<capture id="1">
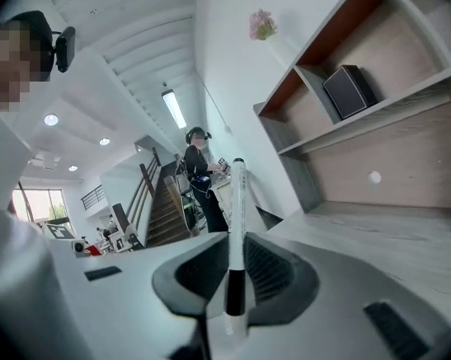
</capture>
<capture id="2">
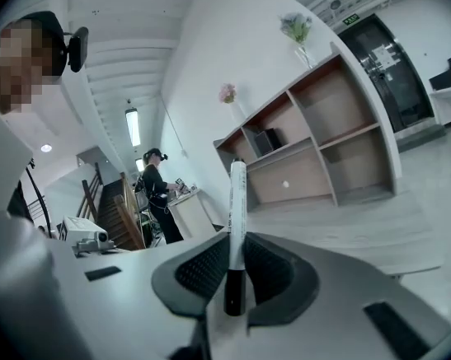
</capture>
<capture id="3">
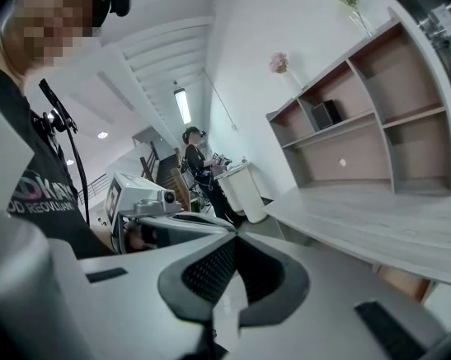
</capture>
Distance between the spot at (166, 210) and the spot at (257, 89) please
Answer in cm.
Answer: 111 centimetres
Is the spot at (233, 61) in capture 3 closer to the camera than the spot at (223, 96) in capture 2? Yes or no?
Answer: no
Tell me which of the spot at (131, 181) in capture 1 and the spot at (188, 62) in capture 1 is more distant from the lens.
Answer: the spot at (131, 181) in capture 1
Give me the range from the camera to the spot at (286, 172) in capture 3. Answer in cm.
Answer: 107 centimetres
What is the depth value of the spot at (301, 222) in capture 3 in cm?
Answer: 46 centimetres
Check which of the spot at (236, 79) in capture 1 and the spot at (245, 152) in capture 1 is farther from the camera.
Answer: the spot at (245, 152) in capture 1
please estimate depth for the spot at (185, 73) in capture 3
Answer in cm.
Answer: 149 centimetres
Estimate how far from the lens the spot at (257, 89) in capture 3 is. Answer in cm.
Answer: 86 centimetres
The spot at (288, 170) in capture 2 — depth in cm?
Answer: 63 centimetres
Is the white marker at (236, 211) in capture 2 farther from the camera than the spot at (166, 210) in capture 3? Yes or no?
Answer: no
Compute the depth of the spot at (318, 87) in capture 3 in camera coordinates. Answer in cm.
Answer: 39 centimetres
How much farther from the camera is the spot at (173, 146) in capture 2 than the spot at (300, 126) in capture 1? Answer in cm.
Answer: 143 centimetres
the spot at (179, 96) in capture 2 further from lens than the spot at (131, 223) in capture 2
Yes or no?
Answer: no
